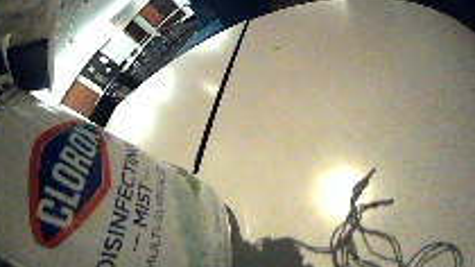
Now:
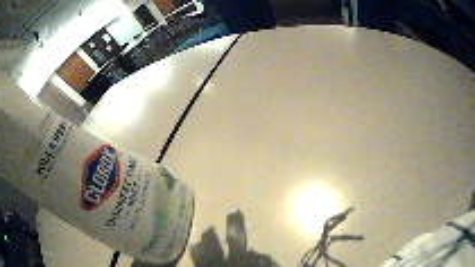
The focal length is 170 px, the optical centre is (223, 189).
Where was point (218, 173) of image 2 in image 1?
[278, 204]
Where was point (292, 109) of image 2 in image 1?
[355, 101]
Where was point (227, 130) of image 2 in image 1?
[274, 139]
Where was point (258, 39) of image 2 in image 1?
[270, 23]
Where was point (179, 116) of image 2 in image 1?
[202, 128]
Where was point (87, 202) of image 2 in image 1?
moved
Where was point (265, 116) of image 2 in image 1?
[323, 114]
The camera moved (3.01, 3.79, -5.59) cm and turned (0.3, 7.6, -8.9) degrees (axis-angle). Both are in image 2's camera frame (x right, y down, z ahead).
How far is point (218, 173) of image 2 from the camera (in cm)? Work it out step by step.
Same point in image 1: (278, 204)
Lens distortion: small
Without the rotation = (278, 204) rotated by (-0.3, -7.6, 8.9) degrees = (251, 211)
Disparity in y = 211 - 173 = 38 px
Pixels from centre = 211 - 189 = 22 px
Depth = (focal length * move down - pixels from centre * move ahead) / disparity = (170 * 3.79 - 22 * (-5.59)) / 38 = (644.3 - (-122.98)) / 38 = 767.28 / 38 = 20.2 cm
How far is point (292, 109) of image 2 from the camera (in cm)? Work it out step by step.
Same point in image 1: (355, 101)
Lens distortion: too large to triangulate
Estimated depth ~ 19.3 cm
